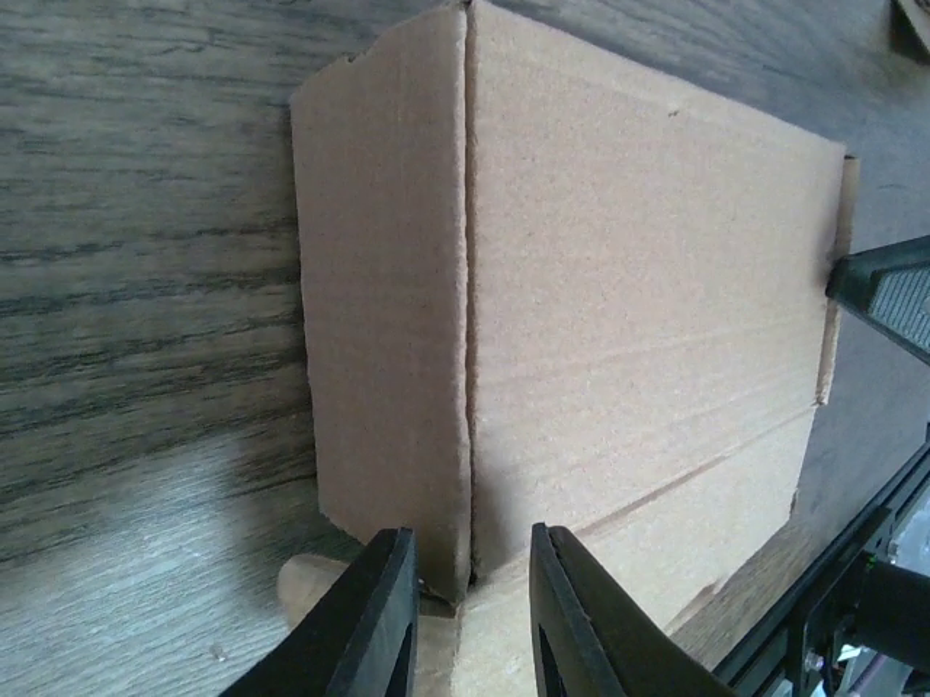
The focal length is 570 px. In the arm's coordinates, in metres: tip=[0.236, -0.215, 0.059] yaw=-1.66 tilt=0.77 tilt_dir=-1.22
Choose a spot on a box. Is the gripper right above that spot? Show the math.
Box: pixel (567, 250)
Going straight down, the gripper lands at: (474, 560)
Offset right in the picture ≈ 0.018 m
Offset up in the picture ≈ 0.051 m
Picture right, in the arm's axes = (cos(yaw), sin(yaw)) = (cos(-1.66), sin(-1.66)) = (-0.089, -0.996)
Picture up, in the arm's axes = (-sin(yaw), cos(yaw)) = (0.996, -0.089)
Move = offset right × picture right + offset up × picture up = 0.018 × (-0.089, -0.996) + 0.051 × (0.996, -0.089) = (0.049, -0.022) m
Goal = tip + move = (0.236, -0.215) + (0.049, -0.022) = (0.285, -0.237) m
Distance to move = √(0.049² + (-0.022)²) = 0.054 m
Lined up (within 0.02 m)? 0.054 ≥ 0.02, so no
